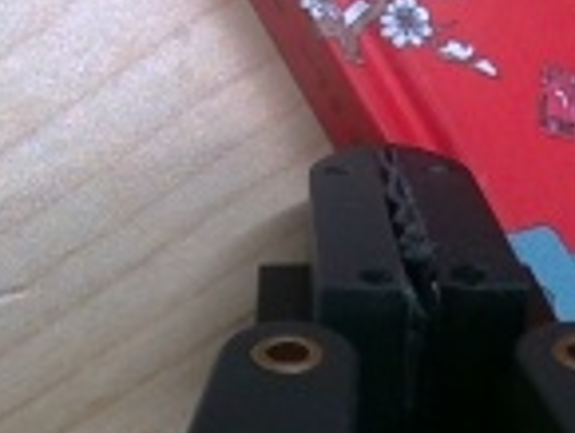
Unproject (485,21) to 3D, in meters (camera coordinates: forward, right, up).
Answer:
(0.103, 0.024, 0.023)

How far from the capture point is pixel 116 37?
105 mm

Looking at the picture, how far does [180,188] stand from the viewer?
105mm

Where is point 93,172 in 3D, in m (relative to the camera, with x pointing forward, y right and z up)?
(0.101, -0.023, 0.005)

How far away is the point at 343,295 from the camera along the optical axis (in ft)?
0.239

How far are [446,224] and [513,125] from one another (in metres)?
0.026

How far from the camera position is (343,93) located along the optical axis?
0.098 m

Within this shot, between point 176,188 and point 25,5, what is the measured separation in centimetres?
2.8

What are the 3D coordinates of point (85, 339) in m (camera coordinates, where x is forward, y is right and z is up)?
(0.097, -0.023, -0.014)

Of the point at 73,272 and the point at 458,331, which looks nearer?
the point at 458,331

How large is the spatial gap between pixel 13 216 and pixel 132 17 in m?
0.029

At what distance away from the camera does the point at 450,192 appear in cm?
8.8

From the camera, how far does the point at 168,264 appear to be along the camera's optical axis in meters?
0.102

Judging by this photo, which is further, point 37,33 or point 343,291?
point 37,33

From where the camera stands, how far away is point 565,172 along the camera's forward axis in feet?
0.341

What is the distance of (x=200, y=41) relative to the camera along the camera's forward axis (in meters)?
0.109

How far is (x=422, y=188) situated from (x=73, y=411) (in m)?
0.045

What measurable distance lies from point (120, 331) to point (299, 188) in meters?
0.029

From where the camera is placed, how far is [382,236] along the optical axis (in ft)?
0.265

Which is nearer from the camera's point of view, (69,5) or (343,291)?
(343,291)
